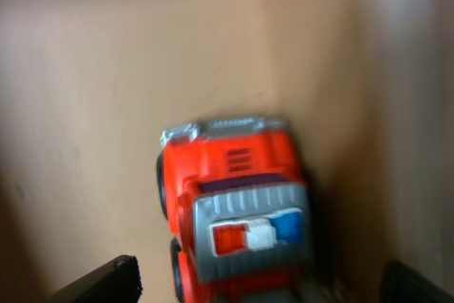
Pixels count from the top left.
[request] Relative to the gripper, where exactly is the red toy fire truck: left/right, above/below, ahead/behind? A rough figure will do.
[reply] left 9 mm, up 18 mm, forward 30 mm
